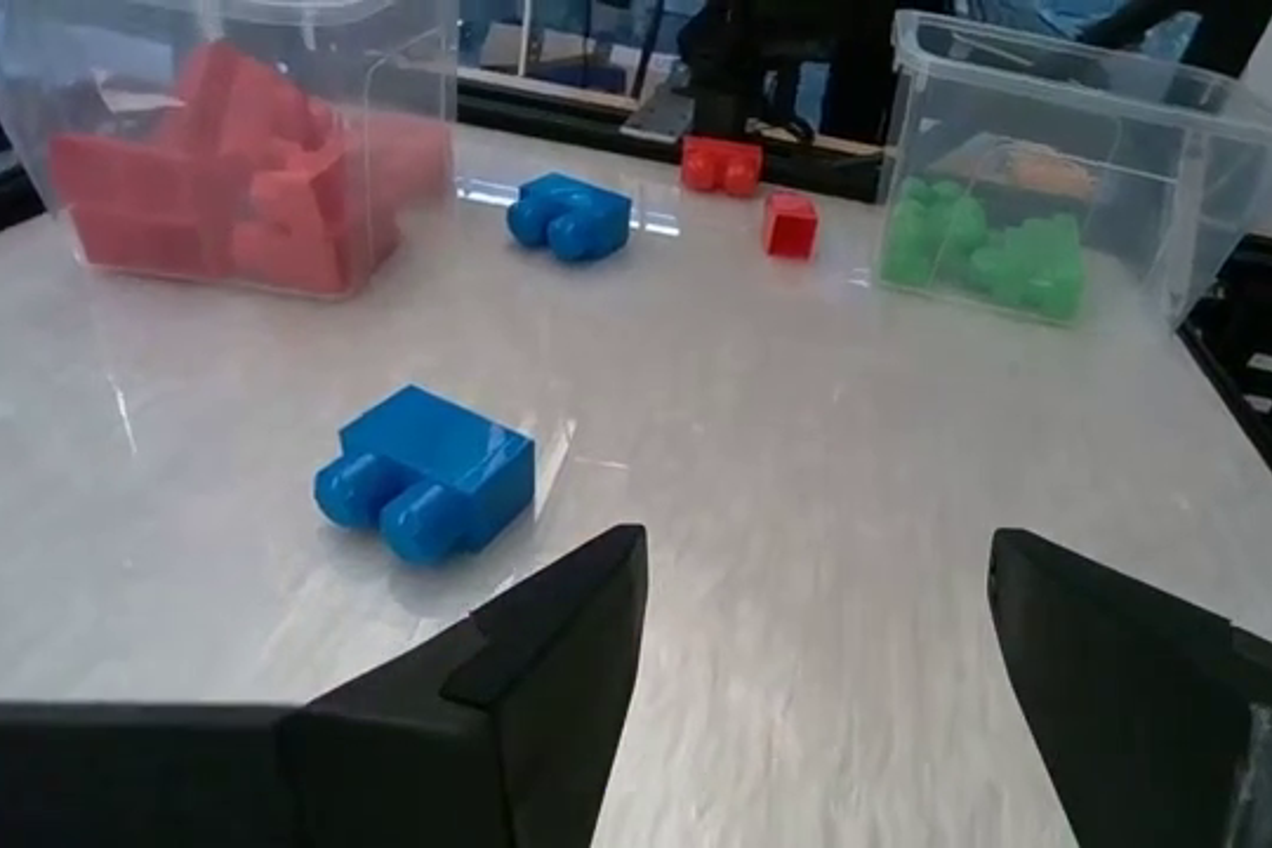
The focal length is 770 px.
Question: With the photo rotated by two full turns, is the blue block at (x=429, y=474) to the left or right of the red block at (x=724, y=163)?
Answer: Left.

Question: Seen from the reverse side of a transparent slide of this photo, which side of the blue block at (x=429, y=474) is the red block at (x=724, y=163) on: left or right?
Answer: Left.

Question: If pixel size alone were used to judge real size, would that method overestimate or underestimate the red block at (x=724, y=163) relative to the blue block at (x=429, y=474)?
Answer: Underestimate.

